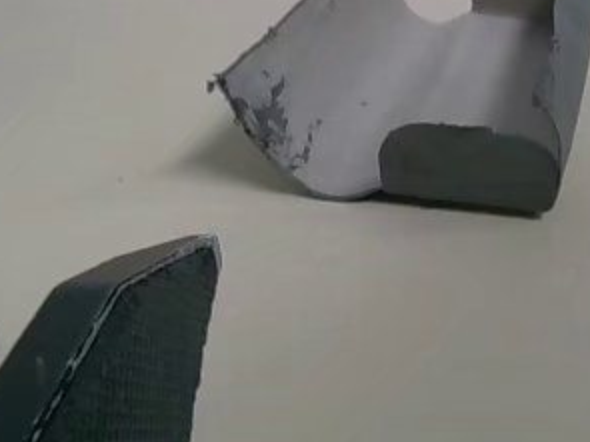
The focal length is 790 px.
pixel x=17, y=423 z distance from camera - 0.065 m.
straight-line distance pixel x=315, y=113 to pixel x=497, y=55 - 0.096 m.
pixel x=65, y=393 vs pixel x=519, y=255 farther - Pixel x=519, y=255.
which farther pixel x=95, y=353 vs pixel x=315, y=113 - Pixel x=315, y=113.
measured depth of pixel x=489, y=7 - 0.365 m.
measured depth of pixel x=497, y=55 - 0.332 m.
